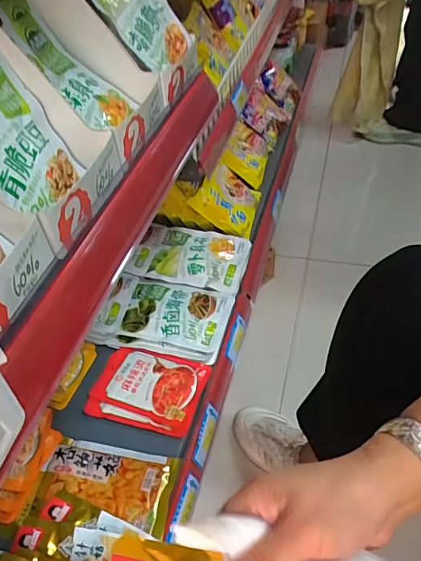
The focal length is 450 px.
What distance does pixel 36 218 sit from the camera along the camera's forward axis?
11.69 inches

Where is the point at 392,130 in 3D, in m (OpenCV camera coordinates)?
(0.543, -0.444, 1.418)

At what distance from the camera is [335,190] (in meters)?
1.552

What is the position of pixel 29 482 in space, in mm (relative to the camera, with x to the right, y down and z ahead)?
(-239, 268, 565)

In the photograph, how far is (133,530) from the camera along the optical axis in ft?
1.683

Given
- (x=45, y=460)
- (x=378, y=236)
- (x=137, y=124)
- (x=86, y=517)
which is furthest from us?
(x=378, y=236)

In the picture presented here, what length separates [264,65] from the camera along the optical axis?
1215 mm

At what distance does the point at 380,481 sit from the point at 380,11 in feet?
3.831

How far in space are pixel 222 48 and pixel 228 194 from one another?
9.90 inches

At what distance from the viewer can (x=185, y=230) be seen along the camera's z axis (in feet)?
2.900

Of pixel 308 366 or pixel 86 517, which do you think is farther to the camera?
pixel 308 366

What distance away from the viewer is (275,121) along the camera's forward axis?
45.50 inches

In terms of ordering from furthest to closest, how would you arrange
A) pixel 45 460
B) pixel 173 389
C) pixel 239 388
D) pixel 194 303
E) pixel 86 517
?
1. pixel 239 388
2. pixel 194 303
3. pixel 173 389
4. pixel 45 460
5. pixel 86 517

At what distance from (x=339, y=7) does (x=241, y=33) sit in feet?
4.313

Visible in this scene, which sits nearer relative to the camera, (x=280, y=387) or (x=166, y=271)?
(x=166, y=271)

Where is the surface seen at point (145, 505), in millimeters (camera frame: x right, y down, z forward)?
(-81, 281, 538)

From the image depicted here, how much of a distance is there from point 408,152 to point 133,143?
50.85 inches

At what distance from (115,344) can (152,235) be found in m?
0.242

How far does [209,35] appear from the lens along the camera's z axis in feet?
2.713

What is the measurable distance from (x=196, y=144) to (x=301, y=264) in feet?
1.721

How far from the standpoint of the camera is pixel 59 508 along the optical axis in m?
0.539

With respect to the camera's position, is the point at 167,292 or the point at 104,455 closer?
the point at 104,455

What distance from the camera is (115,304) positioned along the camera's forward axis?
2.530ft
